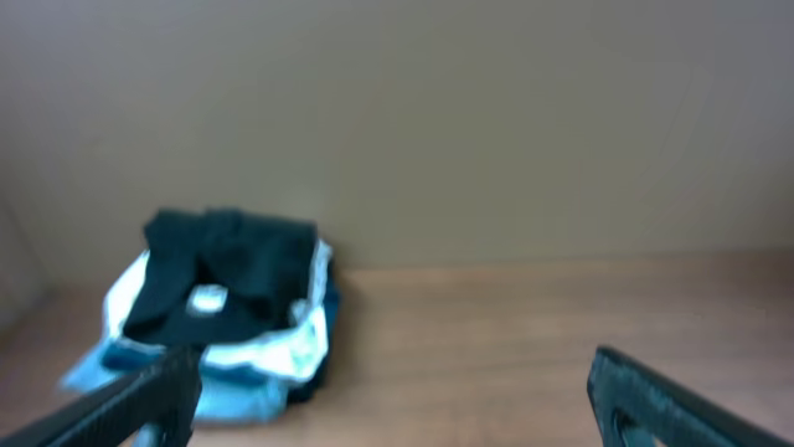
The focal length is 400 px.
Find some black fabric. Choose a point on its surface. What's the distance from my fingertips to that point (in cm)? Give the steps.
Where the fingertips would meet: pixel (393, 367), depth ≈ 9.5 cm
Black fabric: pixel (243, 252), depth ≈ 45.2 cm
Forward = object depth - fingertip depth = 45.2 - 9.5 = 35.7 cm
Right of the fingertips ≈ -17.2 cm
Down from the fingertips ≈ -0.3 cm
Distance = √(forward² + right² + down²) = √(35.7² + (-17.2)² + (-0.3)²) = 39.6 cm
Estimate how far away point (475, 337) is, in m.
0.56
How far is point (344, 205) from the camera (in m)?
0.63
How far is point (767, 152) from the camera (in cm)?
62.9
